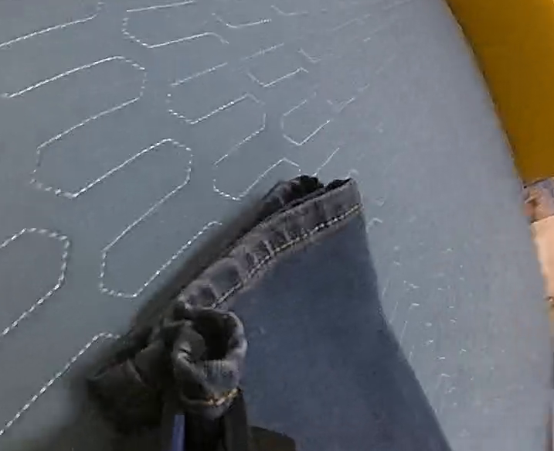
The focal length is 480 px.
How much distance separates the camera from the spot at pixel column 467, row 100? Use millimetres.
859 millimetres
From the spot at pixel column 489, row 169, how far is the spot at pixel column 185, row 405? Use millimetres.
868 millimetres
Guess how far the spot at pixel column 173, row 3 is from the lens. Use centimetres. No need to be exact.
18 centimetres
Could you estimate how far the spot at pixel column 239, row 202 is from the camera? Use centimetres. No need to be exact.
18 centimetres
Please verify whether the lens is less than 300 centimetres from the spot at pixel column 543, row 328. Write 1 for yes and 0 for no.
1
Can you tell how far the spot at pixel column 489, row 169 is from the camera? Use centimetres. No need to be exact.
84 centimetres
